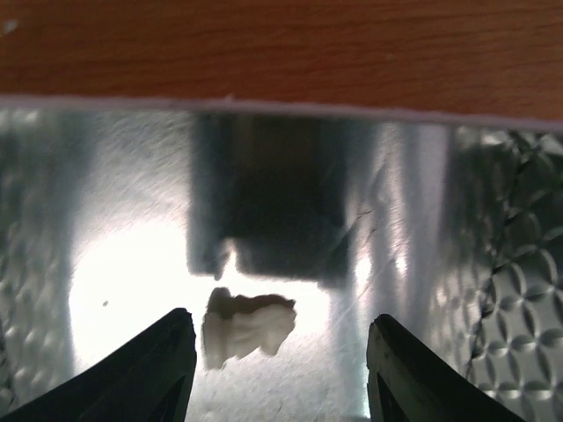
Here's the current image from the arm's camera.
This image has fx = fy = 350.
Out of the point at 478,367 and the point at 410,40, the one further from the camera is the point at 478,367.
Between the point at 400,339 and the point at 171,49, the one that lies farther from the camera is the point at 171,49.
As the crow flies, the point at 171,49 to the point at 267,130 is 36 mm.
The depth of the point at 559,217 is 94 mm.
